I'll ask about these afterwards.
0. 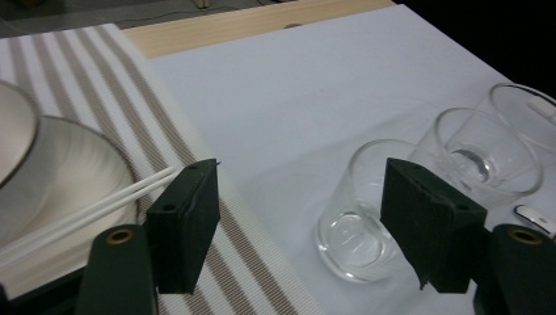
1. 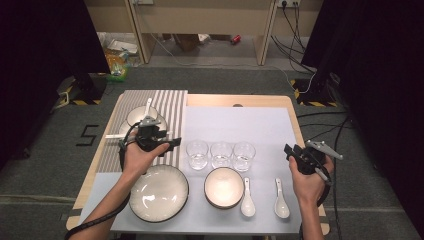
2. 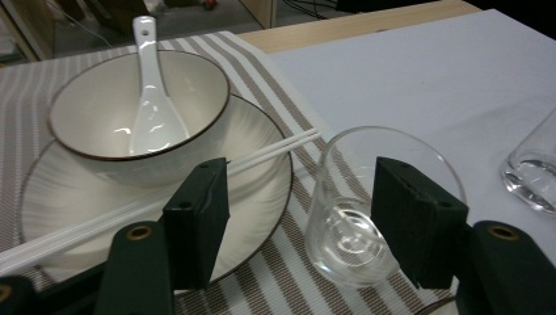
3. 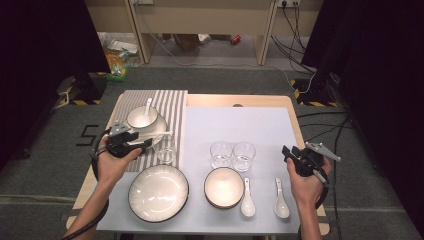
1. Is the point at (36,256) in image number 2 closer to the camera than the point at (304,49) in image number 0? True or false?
true
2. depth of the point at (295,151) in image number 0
approximately 26.9 centimeters
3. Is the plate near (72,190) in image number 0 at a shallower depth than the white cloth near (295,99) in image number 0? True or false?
true
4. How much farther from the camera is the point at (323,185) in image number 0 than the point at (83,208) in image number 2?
4.8 centimeters
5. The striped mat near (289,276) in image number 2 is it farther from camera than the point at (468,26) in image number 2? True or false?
false
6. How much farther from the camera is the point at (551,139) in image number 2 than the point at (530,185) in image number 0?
4.9 centimeters
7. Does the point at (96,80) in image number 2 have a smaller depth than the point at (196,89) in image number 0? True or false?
true
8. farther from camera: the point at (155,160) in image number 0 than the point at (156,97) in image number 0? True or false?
false
